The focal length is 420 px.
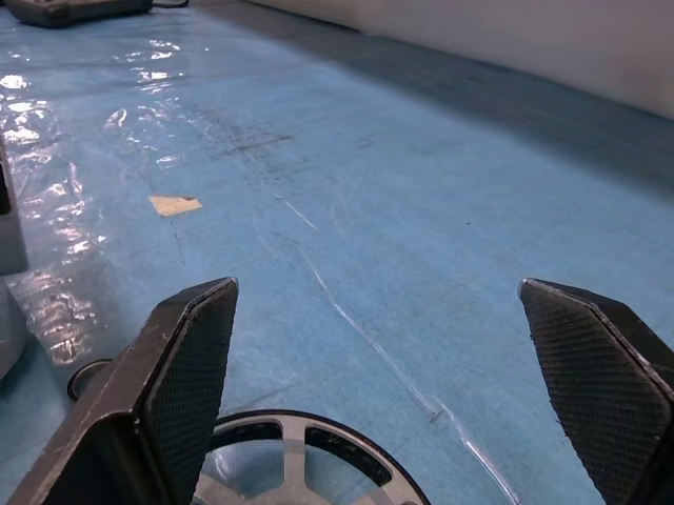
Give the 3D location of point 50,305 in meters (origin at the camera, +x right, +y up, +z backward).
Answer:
(-0.128, -0.023, -0.185)

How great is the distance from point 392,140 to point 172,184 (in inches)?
7.09

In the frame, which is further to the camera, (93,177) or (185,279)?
(93,177)

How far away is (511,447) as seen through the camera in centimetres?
14.8

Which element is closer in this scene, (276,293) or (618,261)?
(276,293)

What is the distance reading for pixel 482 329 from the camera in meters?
0.189

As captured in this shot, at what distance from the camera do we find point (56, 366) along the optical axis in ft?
0.531

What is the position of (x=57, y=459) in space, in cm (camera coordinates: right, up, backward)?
(-3.6, -2.6, -5.3)

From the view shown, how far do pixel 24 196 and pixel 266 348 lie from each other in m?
0.195

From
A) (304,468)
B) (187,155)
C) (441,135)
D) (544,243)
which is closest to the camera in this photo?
(304,468)

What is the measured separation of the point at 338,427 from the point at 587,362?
85mm

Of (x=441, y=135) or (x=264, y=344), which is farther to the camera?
(x=441, y=135)

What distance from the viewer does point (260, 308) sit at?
19.1 centimetres

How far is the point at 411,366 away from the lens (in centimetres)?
17.2

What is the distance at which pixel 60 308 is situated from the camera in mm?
184

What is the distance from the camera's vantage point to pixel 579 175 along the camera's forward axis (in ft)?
1.058

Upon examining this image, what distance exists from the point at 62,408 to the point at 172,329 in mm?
112

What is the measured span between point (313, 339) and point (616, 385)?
0.411 feet

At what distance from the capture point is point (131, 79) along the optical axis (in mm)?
440

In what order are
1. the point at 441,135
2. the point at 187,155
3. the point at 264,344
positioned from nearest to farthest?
the point at 264,344
the point at 187,155
the point at 441,135

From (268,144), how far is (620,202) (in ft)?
0.861

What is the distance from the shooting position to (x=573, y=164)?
1.103ft

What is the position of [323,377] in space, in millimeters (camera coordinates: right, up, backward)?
(-4, -49, -166)
